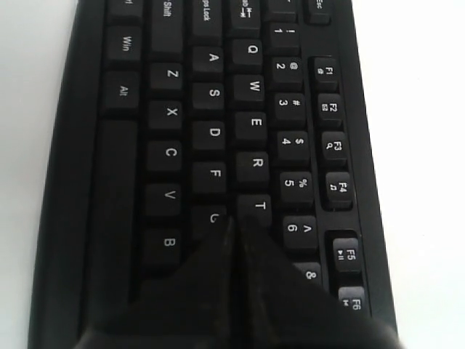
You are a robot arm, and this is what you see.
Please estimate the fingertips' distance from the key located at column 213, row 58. 9.4 cm
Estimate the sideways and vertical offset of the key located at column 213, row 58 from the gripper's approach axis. 0.9 cm left and 5.9 cm up
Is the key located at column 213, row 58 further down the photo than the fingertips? no
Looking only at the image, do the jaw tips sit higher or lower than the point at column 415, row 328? higher
